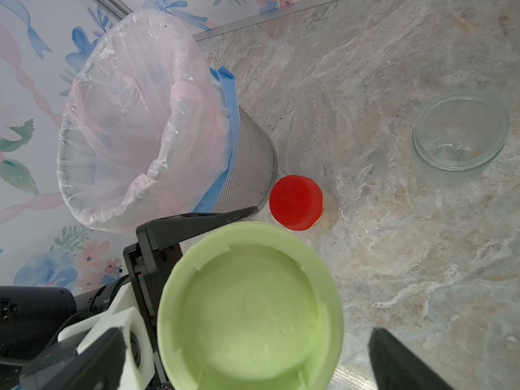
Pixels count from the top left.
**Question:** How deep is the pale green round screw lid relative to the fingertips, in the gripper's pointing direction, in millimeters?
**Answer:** 13

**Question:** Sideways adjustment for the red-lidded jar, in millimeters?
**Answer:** right by 58

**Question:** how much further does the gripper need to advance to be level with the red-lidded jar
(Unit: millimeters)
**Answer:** 242

